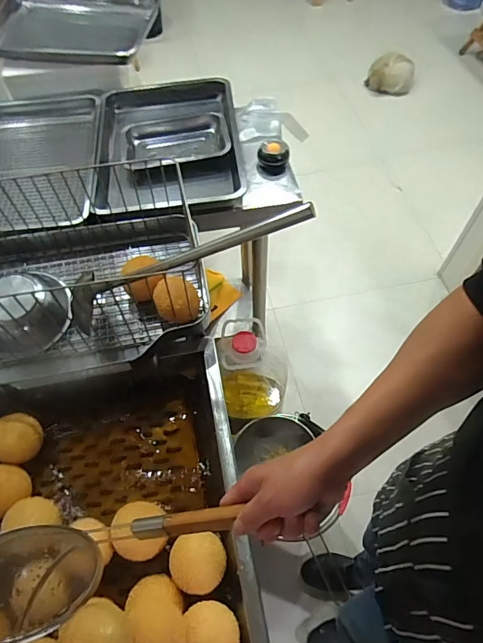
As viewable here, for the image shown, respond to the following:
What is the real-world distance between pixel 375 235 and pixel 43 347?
1649mm

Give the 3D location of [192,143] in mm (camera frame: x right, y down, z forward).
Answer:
(-122, -429, 1077)

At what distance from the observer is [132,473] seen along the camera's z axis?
0.717 metres

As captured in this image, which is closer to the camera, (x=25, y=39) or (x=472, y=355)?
(x=472, y=355)

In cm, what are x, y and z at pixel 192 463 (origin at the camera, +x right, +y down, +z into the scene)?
(-9.0, 26.4, 74.4)

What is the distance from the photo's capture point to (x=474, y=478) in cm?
35.4

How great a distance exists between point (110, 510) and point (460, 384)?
0.585 metres

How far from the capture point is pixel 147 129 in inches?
42.16

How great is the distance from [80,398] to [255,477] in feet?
1.565

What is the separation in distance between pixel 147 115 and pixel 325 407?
1081 millimetres

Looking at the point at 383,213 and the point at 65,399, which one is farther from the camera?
the point at 383,213

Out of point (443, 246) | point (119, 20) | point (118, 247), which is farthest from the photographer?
point (443, 246)

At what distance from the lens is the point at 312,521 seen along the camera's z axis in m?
0.383

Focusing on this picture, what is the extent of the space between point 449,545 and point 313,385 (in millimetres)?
1204

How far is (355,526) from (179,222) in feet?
3.279

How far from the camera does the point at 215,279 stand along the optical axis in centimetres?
152.9

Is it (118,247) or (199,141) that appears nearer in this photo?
(118,247)

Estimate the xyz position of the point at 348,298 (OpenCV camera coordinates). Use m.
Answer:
(0.437, -0.085, 1.734)

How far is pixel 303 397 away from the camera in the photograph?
1.536 metres

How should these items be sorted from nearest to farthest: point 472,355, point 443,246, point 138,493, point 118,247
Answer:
point 472,355 < point 138,493 < point 118,247 < point 443,246

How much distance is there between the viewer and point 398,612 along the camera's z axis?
0.461 metres

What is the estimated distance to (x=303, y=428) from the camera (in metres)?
1.153

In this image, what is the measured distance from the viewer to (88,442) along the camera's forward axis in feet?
2.425
